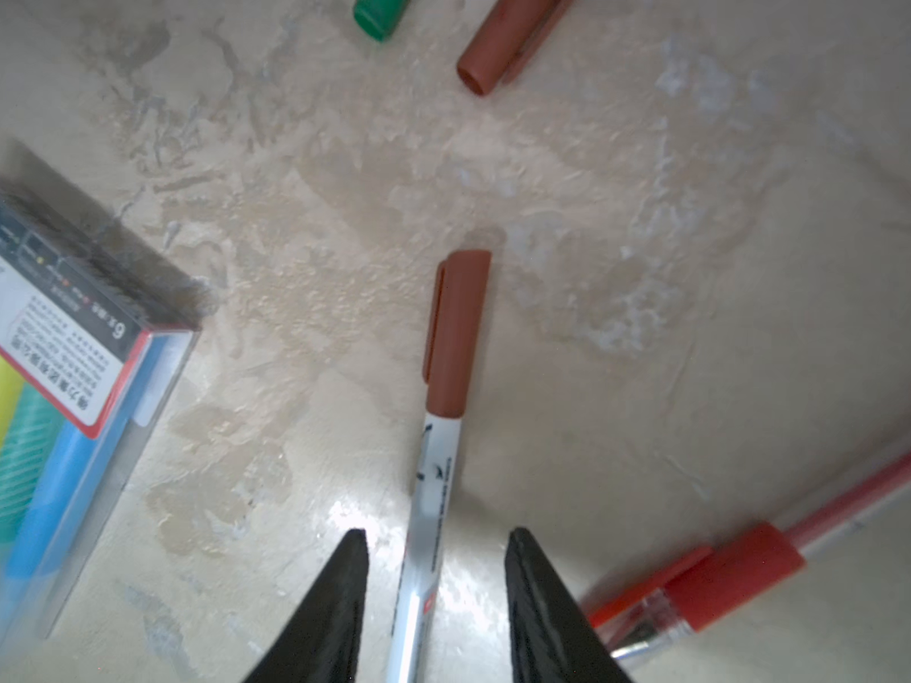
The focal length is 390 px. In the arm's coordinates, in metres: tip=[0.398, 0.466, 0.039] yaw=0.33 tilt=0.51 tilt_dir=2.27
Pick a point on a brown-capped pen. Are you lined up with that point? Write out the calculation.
Brown-capped pen: at (441, 455)
Where the gripper would land: (451, 525)
Offset right in the picture ≈ -0.003 m
Offset up in the picture ≈ 0.020 m
Picture right, in the arm's axes = (cos(yaw), sin(yaw)) = (cos(0.33), sin(0.33)) = (0.946, 0.324)
Picture up, in the arm's axes = (-sin(yaw), cos(yaw)) = (-0.324, 0.946)
Move = offset right × picture right + offset up × picture up = -0.003 × (0.946, 0.324) + 0.020 × (-0.324, 0.946) = (-0.009, 0.018) m
New position = tip + move = (0.398, 0.466) + (-0.009, 0.018) = (0.389, 0.484) m
Length of the move = √((-0.009)² + 0.018²) = 0.02012 m
Lined up (within 0.02 m)? 0.02012 ≥ 0.02, so no
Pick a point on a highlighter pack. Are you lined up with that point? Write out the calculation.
Highlighter pack: at (33, 367)
Where the gripper would land: (451, 525)
Offset right in the picture ≈ -0.133 m
Offset up in the picture ≈ 0.041 m
Picture right, in the arm's axes = (cos(yaw), sin(yaw)) = (cos(0.33), sin(0.33)) = (0.946, 0.324)
Picture up, in the arm's axes = (-sin(yaw), cos(yaw)) = (-0.324, 0.946)
Move = offset right × picture right + offset up × picture up = -0.133 × (0.946, 0.324) + 0.041 × (-0.324, 0.946) = (-0.139, -0.004) m
New position = tip + move = (0.398, 0.466) + (-0.139, -0.004) = (0.259, 0.462) m
Length of the move = √((-0.139)² + (-0.004)²) = 0.139 m
Lined up (within 0.02 m)? 0.139 ≥ 0.02, so no
